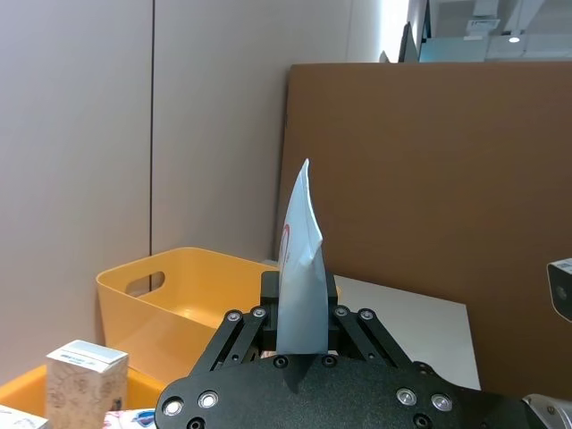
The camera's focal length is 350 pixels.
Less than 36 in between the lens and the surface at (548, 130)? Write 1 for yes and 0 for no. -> 1
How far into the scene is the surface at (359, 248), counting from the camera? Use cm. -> around 87.0 cm
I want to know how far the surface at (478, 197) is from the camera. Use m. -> around 0.744 m
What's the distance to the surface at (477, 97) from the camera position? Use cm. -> around 71.6 cm
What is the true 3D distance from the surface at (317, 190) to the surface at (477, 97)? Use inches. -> around 15.8 in
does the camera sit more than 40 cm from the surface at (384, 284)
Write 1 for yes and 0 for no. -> 1
